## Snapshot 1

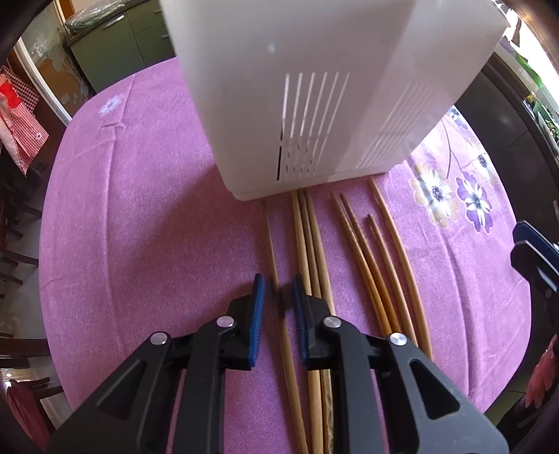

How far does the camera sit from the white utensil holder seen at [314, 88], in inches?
2.5 in.
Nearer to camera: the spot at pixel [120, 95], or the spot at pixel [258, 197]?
The spot at pixel [258, 197].
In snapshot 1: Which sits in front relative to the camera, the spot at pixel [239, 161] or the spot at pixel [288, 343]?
The spot at pixel [239, 161].
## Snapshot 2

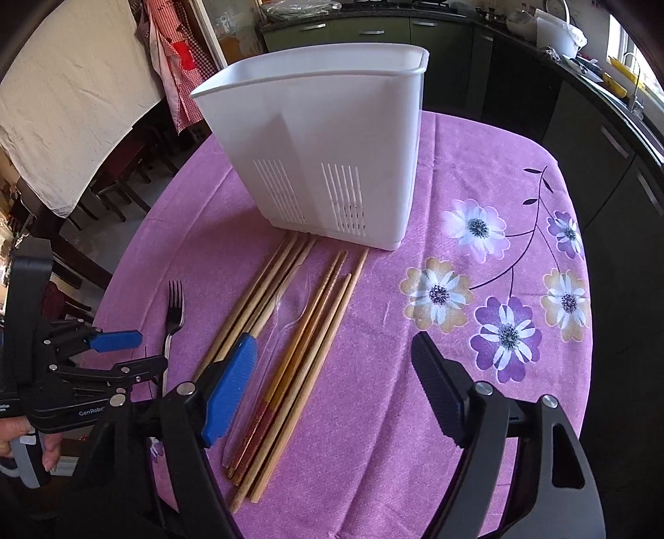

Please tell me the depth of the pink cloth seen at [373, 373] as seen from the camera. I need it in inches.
7.0 in.
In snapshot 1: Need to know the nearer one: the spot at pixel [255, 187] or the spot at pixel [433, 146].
The spot at pixel [255, 187].
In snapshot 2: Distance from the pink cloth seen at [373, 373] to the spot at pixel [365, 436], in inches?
1.9 in.
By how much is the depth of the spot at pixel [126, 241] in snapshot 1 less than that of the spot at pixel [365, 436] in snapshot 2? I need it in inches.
1.0 in.
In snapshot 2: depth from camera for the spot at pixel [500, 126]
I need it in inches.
37.8 in.
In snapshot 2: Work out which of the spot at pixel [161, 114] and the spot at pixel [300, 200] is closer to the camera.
The spot at pixel [300, 200].
